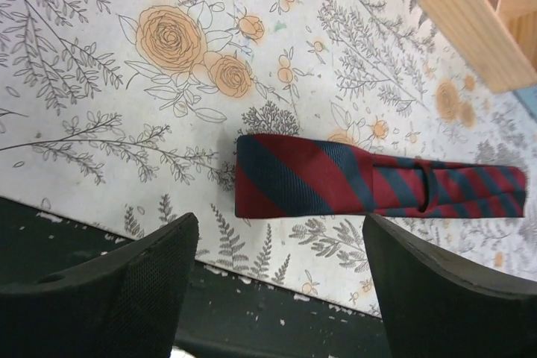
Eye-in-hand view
How far is it, along the gripper's heading, from the fingertips to the floral table cover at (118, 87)?
Still 6.8 centimeters.
How far should you strafe to line up with the floral table cover?
Best guess: 8.8 centimeters left.
Estimate the straight-line distance from the gripper tips to the wooden organizer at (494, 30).
Around 32.1 centimeters to the wooden organizer.
